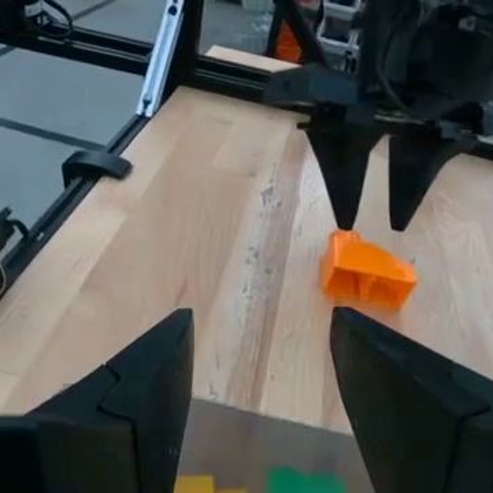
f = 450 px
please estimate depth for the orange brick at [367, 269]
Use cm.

Around 32.9 cm.

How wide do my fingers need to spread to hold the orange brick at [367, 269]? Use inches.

Around 1.9 in.

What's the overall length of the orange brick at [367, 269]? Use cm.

Around 7.1 cm.

